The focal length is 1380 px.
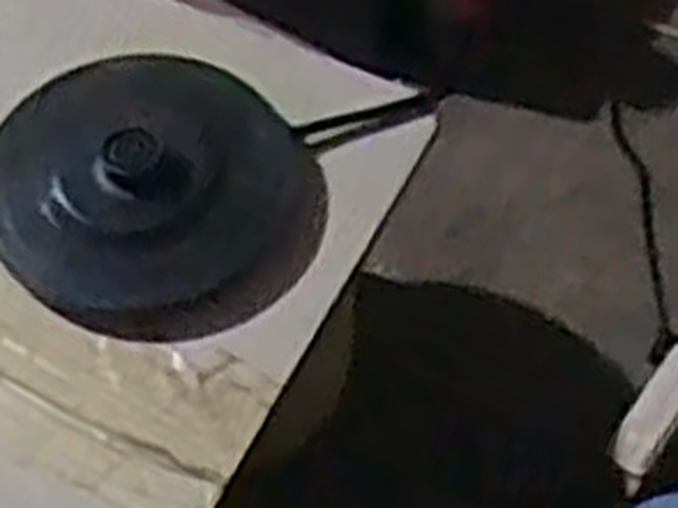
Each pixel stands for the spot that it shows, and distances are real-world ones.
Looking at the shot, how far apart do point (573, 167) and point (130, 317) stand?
2.010 ft

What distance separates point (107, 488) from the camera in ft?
1.84

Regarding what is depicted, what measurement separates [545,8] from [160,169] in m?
0.63

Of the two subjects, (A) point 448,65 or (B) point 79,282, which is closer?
(B) point 79,282

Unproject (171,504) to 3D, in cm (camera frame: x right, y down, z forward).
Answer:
(-6.7, 10.1, 55.9)

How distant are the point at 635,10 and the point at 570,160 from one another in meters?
0.16

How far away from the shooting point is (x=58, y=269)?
60.0cm

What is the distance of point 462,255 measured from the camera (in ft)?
3.64

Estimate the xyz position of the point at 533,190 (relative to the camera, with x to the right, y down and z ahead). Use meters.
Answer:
(0.160, -0.052, 1.123)

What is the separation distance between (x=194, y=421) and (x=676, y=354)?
525 mm

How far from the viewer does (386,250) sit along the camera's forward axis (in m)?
1.09

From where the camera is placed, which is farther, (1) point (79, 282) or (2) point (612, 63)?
(2) point (612, 63)

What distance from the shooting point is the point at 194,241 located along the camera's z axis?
60.3 centimetres

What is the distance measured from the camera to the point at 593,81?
1188 millimetres

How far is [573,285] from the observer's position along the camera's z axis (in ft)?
3.62

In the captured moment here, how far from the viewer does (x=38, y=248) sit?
601mm

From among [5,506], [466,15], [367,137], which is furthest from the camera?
[466,15]

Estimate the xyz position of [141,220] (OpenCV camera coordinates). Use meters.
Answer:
(-0.086, -0.015, 0.605)

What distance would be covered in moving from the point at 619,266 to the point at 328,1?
32.8cm

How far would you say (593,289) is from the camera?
3.605ft

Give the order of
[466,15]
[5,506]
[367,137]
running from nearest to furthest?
[5,506], [367,137], [466,15]

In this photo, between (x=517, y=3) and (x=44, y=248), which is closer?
(x=44, y=248)

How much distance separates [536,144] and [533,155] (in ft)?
0.03
